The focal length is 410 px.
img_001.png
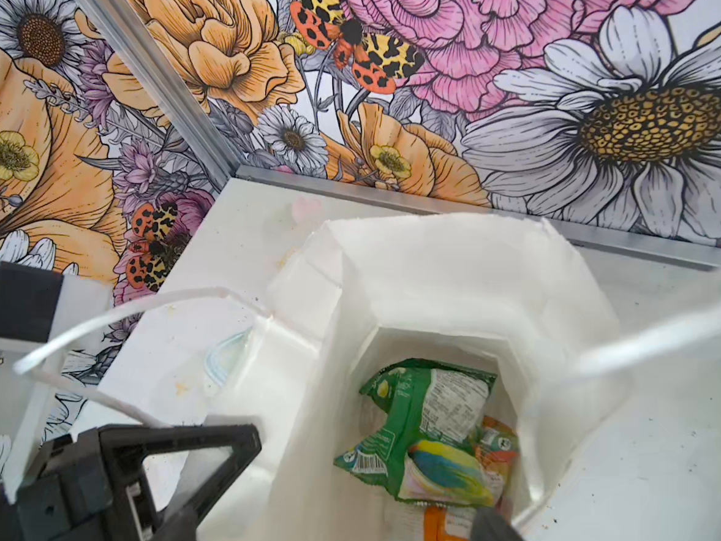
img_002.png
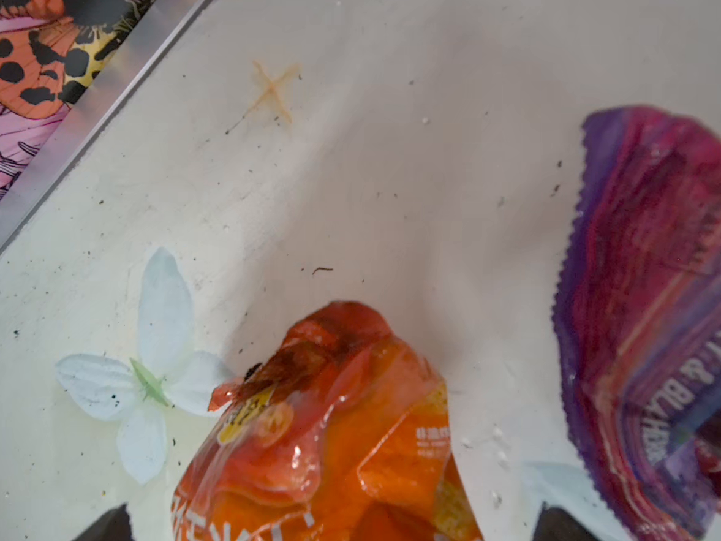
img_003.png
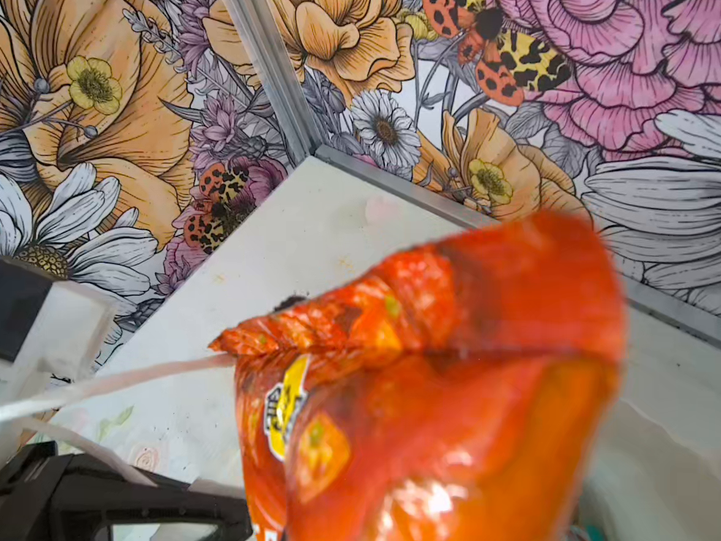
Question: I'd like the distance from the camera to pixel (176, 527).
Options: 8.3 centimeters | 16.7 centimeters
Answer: 16.7 centimeters

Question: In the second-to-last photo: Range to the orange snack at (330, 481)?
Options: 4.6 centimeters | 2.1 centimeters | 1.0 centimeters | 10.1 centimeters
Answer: 10.1 centimeters

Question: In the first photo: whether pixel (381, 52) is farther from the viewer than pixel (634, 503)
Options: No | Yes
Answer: Yes

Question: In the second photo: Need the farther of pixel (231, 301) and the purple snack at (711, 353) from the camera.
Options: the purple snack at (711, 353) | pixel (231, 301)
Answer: pixel (231, 301)

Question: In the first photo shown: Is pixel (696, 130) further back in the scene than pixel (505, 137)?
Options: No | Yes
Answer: No

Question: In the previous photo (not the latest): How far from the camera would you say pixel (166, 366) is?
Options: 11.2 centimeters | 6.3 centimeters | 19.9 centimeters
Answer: 19.9 centimeters

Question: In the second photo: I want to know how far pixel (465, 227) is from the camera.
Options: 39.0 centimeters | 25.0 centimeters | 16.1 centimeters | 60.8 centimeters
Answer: 16.1 centimeters

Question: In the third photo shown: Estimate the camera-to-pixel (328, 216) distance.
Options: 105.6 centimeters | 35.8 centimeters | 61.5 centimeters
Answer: 61.5 centimeters

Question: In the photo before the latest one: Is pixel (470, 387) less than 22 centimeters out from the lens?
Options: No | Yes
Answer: Yes

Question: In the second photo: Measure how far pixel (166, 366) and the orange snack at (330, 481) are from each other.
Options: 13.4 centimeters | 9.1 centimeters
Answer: 13.4 centimeters

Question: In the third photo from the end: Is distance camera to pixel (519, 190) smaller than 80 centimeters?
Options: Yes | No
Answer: Yes

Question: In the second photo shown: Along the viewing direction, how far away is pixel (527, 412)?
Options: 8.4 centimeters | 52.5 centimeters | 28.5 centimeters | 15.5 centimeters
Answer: 15.5 centimeters

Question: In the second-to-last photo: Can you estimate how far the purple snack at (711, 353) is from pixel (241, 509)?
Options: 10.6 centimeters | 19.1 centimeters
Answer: 10.6 centimeters

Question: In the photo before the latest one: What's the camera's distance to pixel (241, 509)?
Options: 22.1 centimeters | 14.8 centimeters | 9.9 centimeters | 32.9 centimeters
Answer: 9.9 centimeters

